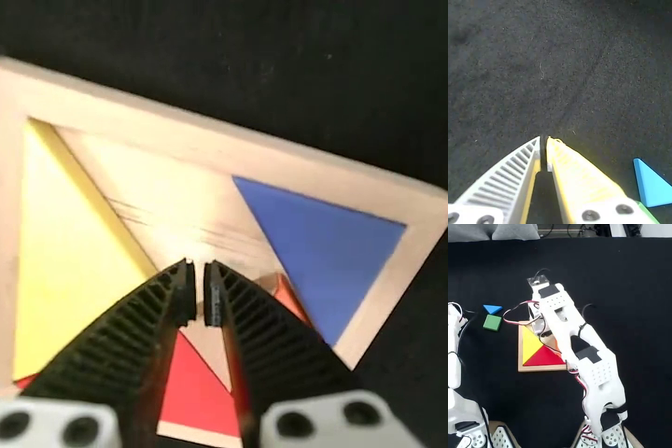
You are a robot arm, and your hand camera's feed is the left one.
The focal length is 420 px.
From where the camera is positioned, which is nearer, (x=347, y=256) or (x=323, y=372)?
(x=323, y=372)

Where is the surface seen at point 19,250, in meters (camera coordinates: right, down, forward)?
(-0.061, 0.008, 0.127)

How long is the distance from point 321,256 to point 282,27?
0.063 meters

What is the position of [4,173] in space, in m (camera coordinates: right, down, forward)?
(-0.059, -0.014, 0.115)

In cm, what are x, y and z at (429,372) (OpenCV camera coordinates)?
(7.4, 5.3, 15.4)

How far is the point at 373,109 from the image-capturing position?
108mm

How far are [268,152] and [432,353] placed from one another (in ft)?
0.317

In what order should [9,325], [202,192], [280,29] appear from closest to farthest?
[280,29]
[202,192]
[9,325]

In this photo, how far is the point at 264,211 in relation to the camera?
118 mm

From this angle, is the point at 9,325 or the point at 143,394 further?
the point at 9,325

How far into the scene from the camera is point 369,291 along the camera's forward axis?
0.130 metres

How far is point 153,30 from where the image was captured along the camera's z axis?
9.9 centimetres

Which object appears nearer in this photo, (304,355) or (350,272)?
(304,355)

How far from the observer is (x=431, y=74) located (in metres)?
0.103

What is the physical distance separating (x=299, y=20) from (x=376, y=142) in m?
0.037

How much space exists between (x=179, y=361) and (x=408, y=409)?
9.1cm

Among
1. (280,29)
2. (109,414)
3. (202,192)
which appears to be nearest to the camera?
(109,414)

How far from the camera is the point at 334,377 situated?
8.7cm

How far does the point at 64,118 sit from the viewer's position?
0.349 feet

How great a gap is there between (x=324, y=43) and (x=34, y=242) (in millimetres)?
96

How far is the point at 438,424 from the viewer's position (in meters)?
0.169

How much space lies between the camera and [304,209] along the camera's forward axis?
0.117 metres
